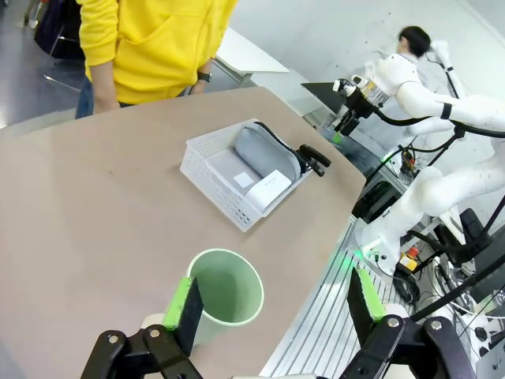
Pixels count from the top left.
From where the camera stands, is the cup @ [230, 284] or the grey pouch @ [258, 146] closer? The cup.
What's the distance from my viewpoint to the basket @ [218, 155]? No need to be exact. Approximately 70 centimetres.
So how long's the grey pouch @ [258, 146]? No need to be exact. Approximately 18 centimetres.
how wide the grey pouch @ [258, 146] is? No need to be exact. Approximately 10 centimetres.
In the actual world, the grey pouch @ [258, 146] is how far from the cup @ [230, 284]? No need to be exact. Approximately 43 centimetres.
